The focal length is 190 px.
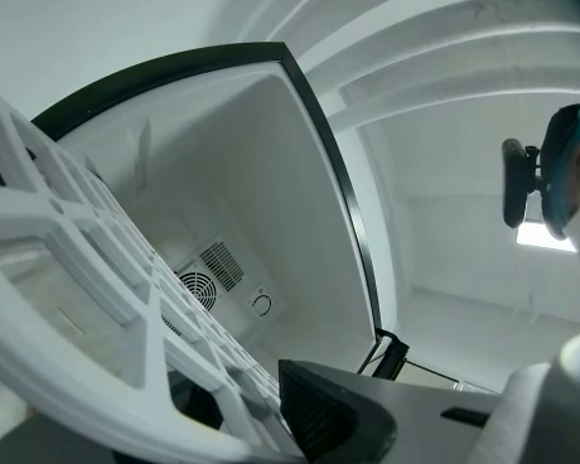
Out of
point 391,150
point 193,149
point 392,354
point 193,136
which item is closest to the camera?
point 193,136

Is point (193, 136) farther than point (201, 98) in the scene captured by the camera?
Yes

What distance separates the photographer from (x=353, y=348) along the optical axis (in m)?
0.27

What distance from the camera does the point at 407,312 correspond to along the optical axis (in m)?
2.42

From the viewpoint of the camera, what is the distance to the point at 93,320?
0.17 metres

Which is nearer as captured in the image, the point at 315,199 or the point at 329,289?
the point at 315,199

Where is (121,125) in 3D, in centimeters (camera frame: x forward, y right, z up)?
(7.0, -8.1, 6.0)

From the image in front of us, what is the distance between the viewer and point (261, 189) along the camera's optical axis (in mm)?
228

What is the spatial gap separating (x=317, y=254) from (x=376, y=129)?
1729 millimetres

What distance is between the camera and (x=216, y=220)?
304 mm

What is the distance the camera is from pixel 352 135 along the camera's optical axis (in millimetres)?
1291

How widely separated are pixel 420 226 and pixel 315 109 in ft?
8.00

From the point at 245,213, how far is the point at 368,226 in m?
1.29

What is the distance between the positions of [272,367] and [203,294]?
180mm

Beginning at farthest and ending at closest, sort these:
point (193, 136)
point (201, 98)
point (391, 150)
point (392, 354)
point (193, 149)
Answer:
1. point (391, 150)
2. point (392, 354)
3. point (193, 149)
4. point (193, 136)
5. point (201, 98)

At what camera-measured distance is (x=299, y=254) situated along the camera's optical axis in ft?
0.86

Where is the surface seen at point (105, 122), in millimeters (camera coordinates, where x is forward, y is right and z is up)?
(60, -83, 58)

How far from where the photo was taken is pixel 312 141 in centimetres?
15.9

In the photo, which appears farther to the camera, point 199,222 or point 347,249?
point 199,222

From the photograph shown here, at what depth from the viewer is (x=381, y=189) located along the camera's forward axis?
5.224 feet

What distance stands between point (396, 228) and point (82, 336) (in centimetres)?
221.2

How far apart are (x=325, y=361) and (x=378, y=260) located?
145.3 cm

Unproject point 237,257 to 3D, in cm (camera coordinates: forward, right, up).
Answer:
(32.9, -9.3, -4.6)
